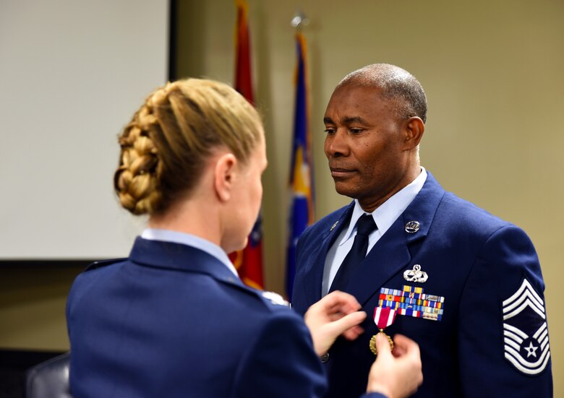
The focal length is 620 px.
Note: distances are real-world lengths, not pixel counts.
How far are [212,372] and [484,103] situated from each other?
3536 millimetres

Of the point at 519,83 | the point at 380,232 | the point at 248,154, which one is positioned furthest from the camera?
the point at 519,83

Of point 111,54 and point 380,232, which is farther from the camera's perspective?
point 111,54

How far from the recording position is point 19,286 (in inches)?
177

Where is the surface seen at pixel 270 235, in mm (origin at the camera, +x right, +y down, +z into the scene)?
(-80, 259, 4461)

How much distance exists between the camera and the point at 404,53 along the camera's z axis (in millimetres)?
4133

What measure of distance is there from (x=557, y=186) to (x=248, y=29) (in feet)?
7.44

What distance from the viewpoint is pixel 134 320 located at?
0.95 m

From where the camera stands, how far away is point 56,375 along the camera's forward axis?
1.72 m

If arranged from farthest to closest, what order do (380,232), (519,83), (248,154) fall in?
(519,83) → (380,232) → (248,154)

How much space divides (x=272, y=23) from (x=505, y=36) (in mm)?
1564

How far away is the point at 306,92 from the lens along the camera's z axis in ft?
13.6

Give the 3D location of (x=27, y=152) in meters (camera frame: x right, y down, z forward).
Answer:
(-1.68, -0.31, 4.11)

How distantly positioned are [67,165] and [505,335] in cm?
340

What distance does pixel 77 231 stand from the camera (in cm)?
413

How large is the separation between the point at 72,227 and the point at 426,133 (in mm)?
2425

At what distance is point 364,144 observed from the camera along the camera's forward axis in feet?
5.52

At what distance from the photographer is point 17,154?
411cm

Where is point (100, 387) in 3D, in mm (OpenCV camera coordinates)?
(-286, 297, 979)

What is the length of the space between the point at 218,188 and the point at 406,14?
3522 mm

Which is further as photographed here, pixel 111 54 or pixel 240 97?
pixel 111 54

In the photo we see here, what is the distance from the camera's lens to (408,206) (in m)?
1.60
